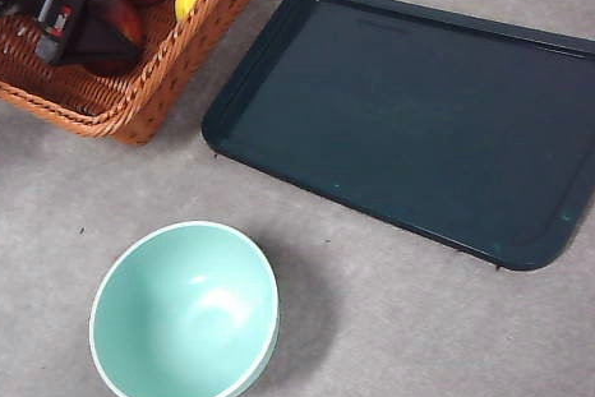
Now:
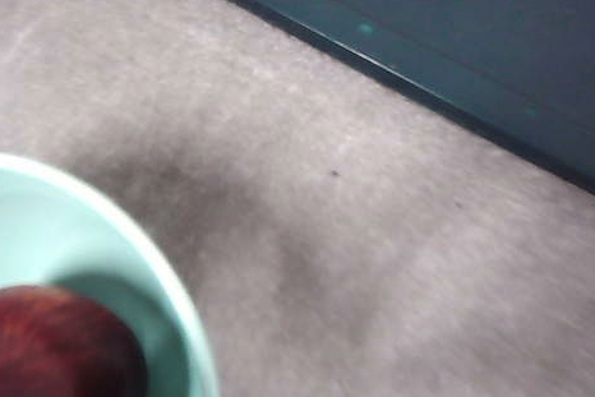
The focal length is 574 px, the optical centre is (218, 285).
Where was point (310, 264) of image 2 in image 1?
[318, 276]
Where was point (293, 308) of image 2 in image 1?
[311, 295]
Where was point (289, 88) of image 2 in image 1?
[307, 210]
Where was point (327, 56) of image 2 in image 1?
[323, 197]
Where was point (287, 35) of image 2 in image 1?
[306, 191]
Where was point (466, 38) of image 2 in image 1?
[377, 187]
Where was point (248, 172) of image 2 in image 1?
[291, 243]
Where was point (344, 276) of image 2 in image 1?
[333, 280]
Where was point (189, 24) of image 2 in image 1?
[266, 190]
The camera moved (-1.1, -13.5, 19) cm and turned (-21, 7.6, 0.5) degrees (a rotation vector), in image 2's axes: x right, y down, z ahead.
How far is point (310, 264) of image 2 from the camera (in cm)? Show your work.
Same point in image 1: (318, 276)
Lens distortion: small
Without the rotation = (318, 276) rotated by (21, -7.6, -0.5) degrees = (244, 55)
Disparity in y = 55 - 264 = -209 px
Pixels from centre = 55 - 285 = -230 px
Depth = (focal length · move down - pixels from centre · move ahead) / disparity = (574 · (-13.5) - (-230) · 19) / (-209) = (-7749 - (-4370)) / (-209) = -3379 / (-209) = 16.2 cm
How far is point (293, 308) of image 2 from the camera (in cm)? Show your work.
Same point in image 1: (311, 295)
Lens distortion: small
Without the rotation = (311, 295) rotated by (21, -7.6, -0.5) degrees = (236, 77)
Disparity in y = 77 - 308 = -231 px
Pixels from centre = 77 - 285 = -208 px
Depth = (focal length · move down - pixels from centre · move ahead) / disparity = (574 · (-13.5) - (-208) · 19) / (-231) = (-7749 - (-3952)) / (-231) = -3797 / (-231) = 16.4 cm
